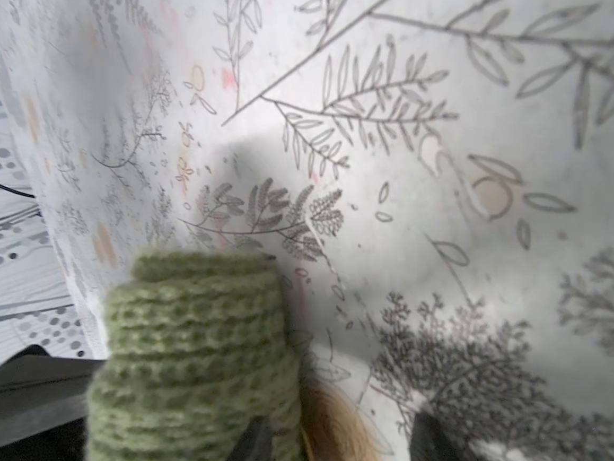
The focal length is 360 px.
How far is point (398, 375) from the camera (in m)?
0.097
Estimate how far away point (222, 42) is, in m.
0.110
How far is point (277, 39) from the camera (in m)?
0.094
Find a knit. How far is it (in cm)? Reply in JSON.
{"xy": [203, 365], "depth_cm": 9.8}
